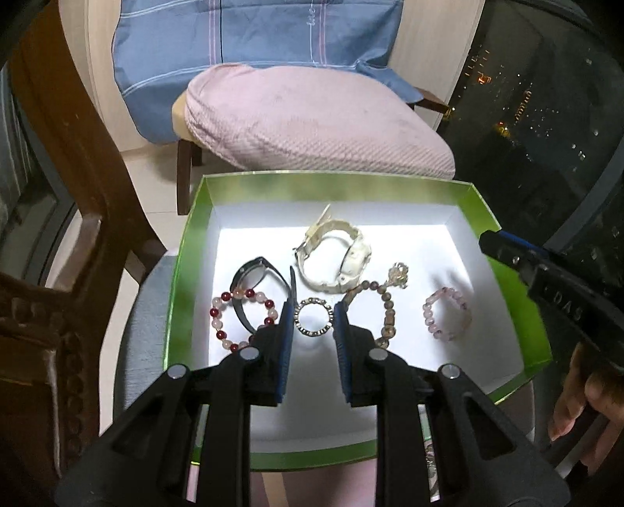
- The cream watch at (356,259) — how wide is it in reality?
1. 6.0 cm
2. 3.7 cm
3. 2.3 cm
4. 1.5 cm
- 1
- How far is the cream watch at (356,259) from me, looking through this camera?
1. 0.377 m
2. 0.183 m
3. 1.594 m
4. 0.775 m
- 2
